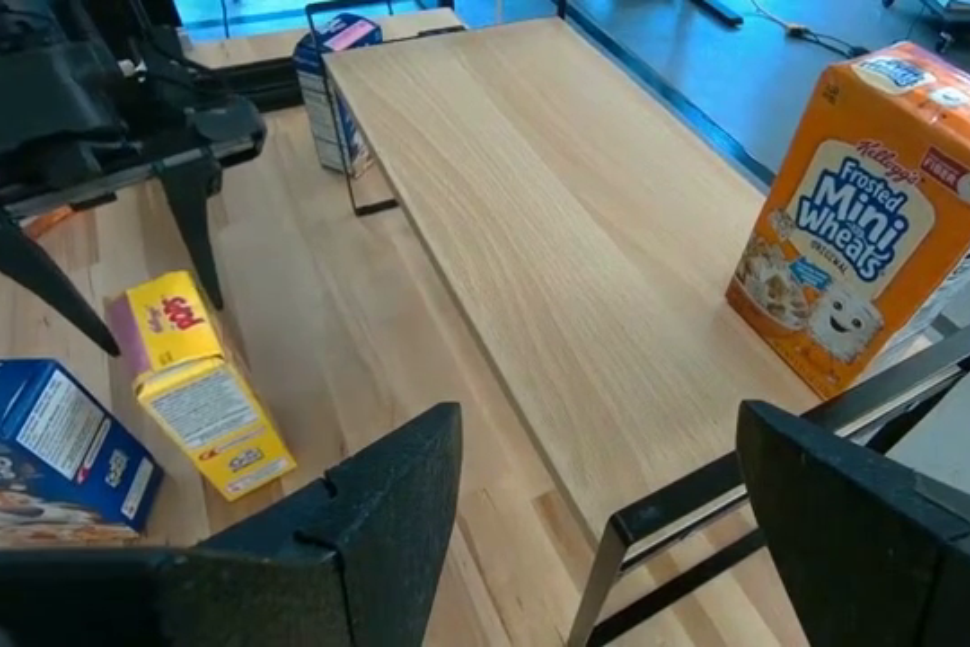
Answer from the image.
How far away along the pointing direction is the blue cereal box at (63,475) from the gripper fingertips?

That'd be 5.3 in.

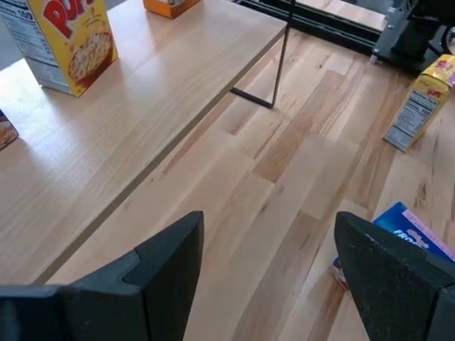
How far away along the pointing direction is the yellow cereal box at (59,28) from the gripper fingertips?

That'd be 6.7 in.

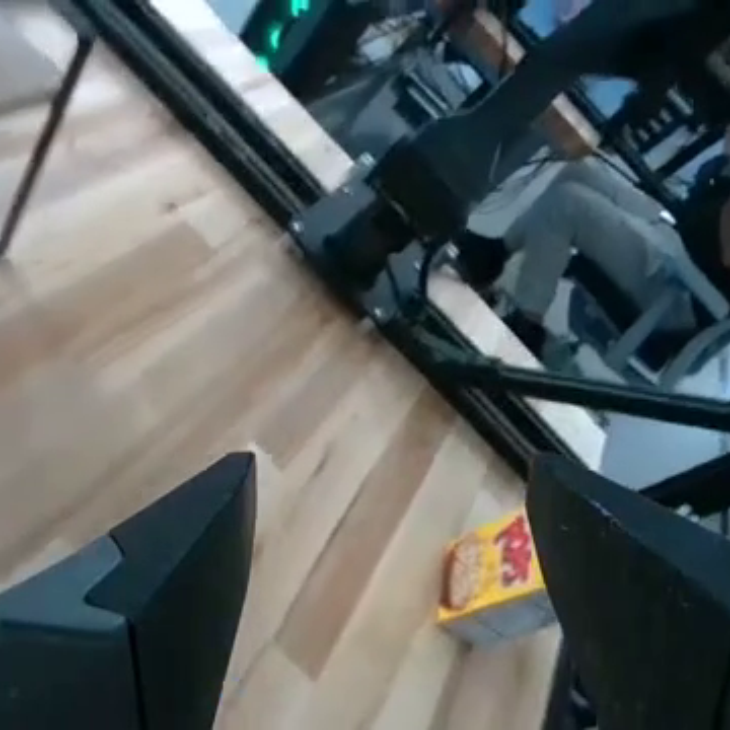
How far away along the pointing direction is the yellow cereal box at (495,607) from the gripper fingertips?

That'd be 11.0 in.

